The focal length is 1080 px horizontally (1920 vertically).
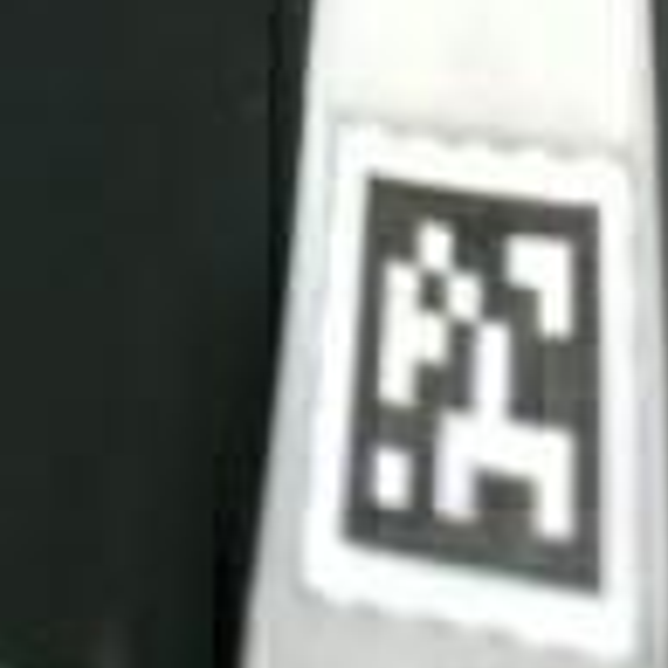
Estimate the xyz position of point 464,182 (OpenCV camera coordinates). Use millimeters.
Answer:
(11, -7, 93)

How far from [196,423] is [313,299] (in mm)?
34

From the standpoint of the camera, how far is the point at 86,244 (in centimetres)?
12.7

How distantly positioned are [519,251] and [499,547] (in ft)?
0.052

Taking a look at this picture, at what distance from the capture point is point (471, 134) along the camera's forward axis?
95 mm

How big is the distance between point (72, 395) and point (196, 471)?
15mm

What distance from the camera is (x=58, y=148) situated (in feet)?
0.430

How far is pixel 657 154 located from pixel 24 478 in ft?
0.249

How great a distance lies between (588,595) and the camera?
0.265ft

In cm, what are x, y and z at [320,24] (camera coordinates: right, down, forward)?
(-0.1, -1.6, 10.0)

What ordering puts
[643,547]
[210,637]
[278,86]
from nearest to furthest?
[643,547] < [210,637] < [278,86]

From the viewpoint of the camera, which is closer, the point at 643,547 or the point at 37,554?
the point at 643,547

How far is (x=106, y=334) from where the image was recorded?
0.123 m

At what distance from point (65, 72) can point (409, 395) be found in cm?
6.6

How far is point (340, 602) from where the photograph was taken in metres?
0.081

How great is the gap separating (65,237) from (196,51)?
21 millimetres

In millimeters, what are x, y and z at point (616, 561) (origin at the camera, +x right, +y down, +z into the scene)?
(21, 9, 81)

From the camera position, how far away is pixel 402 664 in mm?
79

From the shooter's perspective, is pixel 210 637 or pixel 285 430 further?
pixel 210 637

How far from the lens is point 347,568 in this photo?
82 millimetres

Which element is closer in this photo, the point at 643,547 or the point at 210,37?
the point at 643,547

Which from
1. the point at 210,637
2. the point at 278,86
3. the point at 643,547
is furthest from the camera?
the point at 278,86

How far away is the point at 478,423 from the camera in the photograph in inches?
3.35
